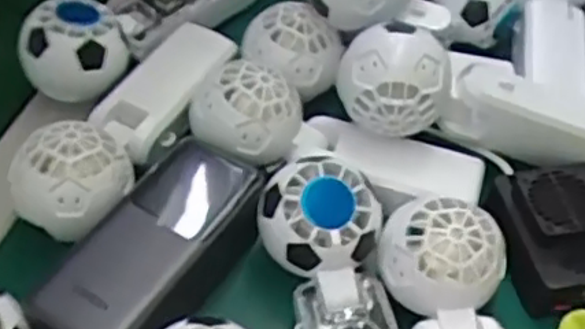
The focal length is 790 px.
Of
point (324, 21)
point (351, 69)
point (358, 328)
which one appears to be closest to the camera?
point (358, 328)

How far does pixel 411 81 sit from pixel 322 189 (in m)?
0.079

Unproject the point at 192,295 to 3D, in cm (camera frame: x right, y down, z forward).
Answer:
(-5.7, 7.5, 45.3)

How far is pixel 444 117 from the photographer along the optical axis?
0.460 meters

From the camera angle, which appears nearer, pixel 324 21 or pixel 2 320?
pixel 2 320

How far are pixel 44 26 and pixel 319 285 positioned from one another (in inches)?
8.83

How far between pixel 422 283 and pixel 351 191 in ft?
0.192

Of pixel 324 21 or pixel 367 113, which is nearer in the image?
pixel 367 113

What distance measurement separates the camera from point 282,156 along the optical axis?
18.11 inches

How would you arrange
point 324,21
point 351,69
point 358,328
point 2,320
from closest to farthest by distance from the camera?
point 2,320
point 358,328
point 351,69
point 324,21

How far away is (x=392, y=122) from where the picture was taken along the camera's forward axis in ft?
1.434

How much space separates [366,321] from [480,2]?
0.231 metres

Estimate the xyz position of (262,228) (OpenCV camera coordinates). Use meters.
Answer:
(-0.016, 0.033, 0.411)

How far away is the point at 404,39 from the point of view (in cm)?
42.6

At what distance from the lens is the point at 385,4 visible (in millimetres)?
463

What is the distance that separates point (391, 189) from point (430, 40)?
0.084 metres

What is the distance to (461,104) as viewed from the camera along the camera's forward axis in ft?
1.483

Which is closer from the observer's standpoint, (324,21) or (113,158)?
(113,158)

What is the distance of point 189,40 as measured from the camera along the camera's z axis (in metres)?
0.511

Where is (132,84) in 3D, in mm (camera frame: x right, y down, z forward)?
(-107, -53, 527)

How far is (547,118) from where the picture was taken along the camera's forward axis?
45.2cm

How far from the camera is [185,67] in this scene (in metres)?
0.517

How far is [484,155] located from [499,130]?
0.021 meters
